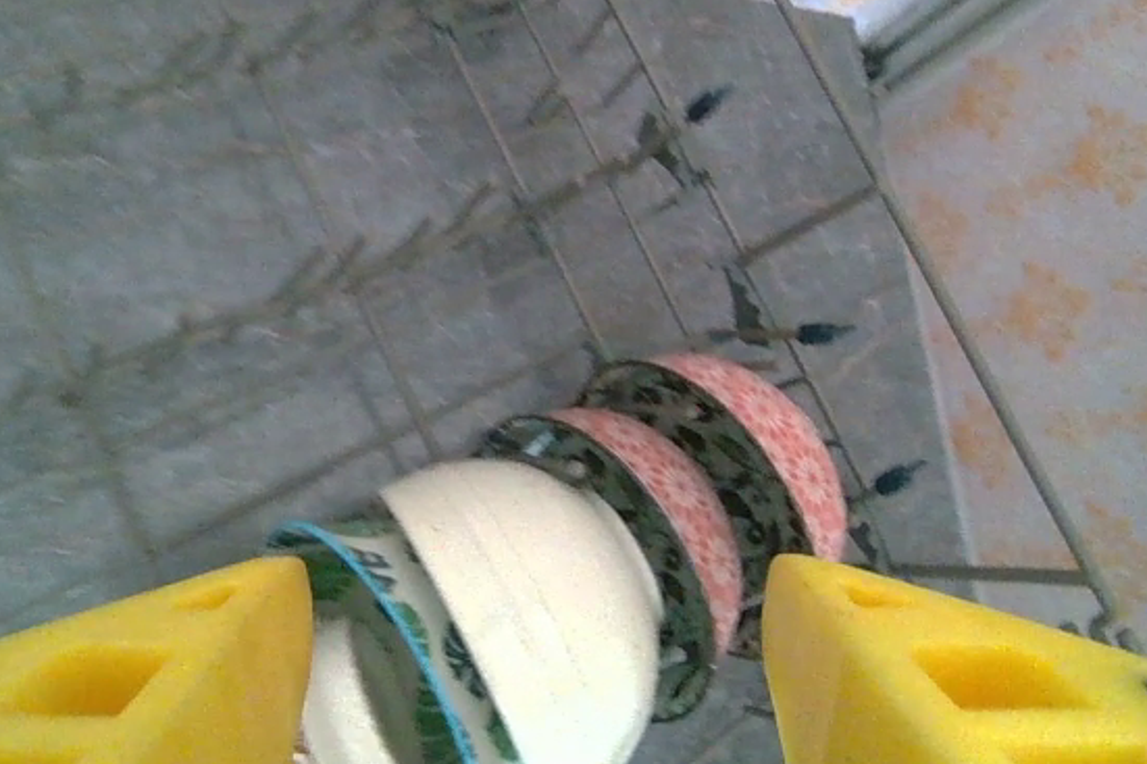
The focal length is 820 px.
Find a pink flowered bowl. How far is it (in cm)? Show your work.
Location: (675, 481)
Opposite edges: (603, 410), (740, 604)
Span in pixels = sqrt((740 - 603)^2 + (604 - 410)^2) = 237 px
Real span: about 7.7 cm
Distance from the camera = focal length * real span / span in pixels = 820 * 7.7 / 237 = 26.6 cm
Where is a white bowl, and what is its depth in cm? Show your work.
Location: (544, 581)
Opposite edges: (477, 461), (630, 752)
Span in pixels = sqrt((630 - 477)^2 + (752 - 461)^2) = 329 px
Real span: about 9.3 cm
Distance from the camera = focal length * real span / span in pixels = 820 * 9.3 / 329 = 23.2 cm
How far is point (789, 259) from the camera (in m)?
0.465
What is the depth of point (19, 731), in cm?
5.8
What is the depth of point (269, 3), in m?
0.395
